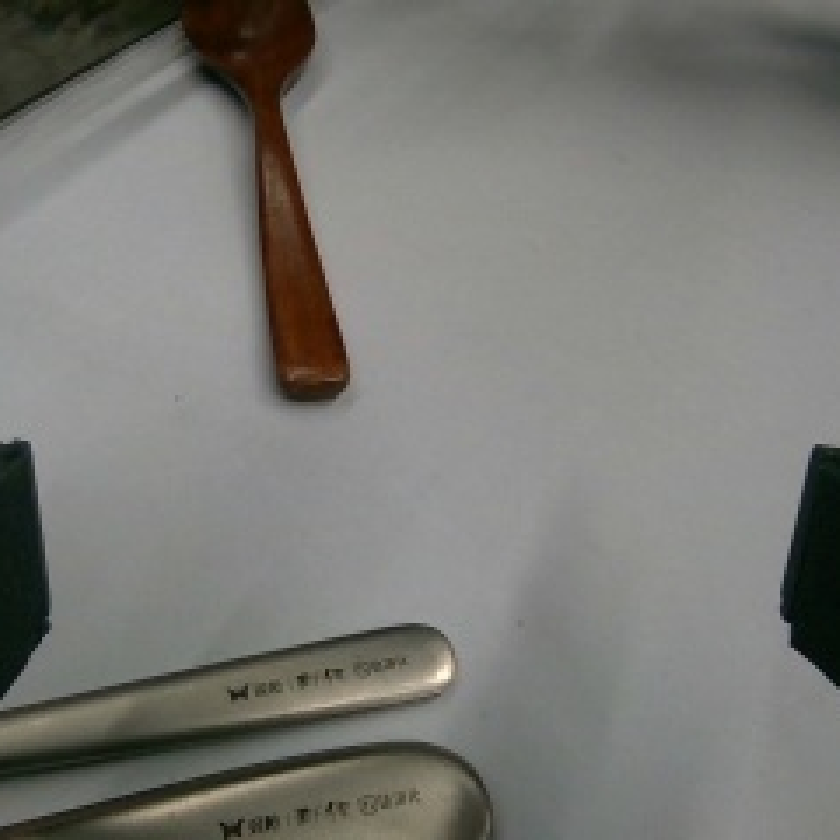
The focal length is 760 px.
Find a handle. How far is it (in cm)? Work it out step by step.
Location: (376, 670)
Endpoints: (193, 669), (206, 735)
Size in the image = √((206 − 193)² + (735 − 669)²) = 67 px
Actual size ≈ 1.0 cm
Distance from the camera = focal length × actual size ÷ size in the image = 760 × 1.0 ÷ 67 = 11.3 cm
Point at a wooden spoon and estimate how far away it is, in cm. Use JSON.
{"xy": [250, 36], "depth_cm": 23.1}
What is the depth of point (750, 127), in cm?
26.2
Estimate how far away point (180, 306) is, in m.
0.176
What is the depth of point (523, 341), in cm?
18.3
